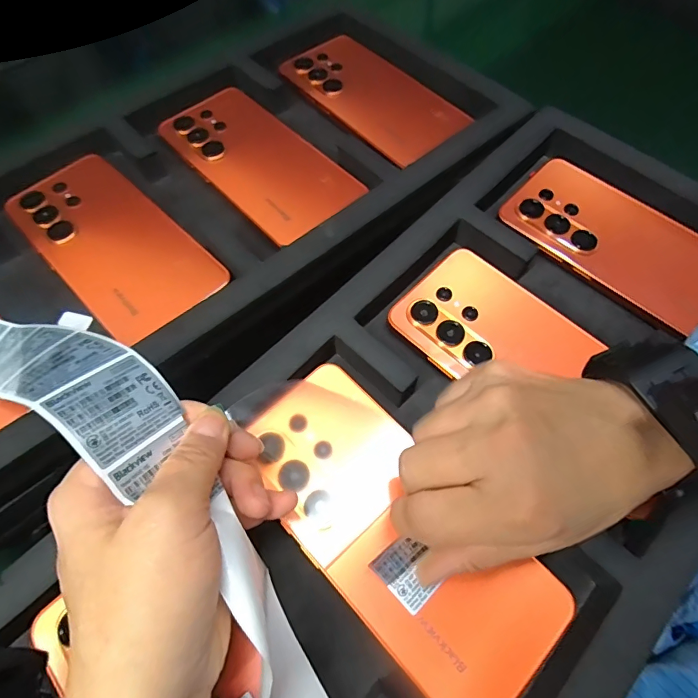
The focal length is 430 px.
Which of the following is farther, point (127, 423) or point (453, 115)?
point (453, 115)

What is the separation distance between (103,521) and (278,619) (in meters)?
0.087

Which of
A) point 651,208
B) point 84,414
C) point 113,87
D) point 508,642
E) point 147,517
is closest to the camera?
point 147,517

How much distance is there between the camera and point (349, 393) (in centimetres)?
24.1

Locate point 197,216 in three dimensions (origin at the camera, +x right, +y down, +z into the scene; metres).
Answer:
(-0.105, -0.092, 0.300)

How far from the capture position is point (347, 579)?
8.00 inches

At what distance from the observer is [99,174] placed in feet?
1.024

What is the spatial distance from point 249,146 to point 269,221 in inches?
3.10

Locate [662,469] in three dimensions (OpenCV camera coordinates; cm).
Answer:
(12.5, 4.8, 17.2)

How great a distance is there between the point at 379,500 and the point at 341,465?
2.6 cm

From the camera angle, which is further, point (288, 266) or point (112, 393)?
point (288, 266)

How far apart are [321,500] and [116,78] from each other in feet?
7.971

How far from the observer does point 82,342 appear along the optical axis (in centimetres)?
19.2

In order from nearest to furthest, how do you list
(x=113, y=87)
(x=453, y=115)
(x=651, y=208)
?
(x=651, y=208)
(x=453, y=115)
(x=113, y=87)

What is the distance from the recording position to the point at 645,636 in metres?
0.178

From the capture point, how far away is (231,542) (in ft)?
0.529

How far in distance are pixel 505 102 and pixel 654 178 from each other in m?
0.116

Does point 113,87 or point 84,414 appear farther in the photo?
point 113,87

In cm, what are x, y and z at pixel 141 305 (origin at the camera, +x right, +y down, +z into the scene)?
(-12.6, -2.7, 26.3)

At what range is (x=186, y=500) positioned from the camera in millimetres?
143

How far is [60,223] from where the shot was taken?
0.292 m

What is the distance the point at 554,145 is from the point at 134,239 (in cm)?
30.5

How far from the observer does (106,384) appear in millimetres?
173
